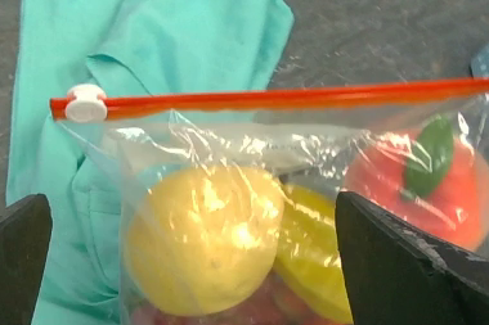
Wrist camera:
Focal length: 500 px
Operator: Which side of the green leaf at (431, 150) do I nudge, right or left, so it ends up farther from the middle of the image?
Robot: left
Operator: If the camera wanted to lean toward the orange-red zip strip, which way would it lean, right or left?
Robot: right
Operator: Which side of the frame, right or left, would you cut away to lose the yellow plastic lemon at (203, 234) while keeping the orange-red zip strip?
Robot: left
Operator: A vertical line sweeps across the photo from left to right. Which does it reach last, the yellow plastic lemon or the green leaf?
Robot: the green leaf
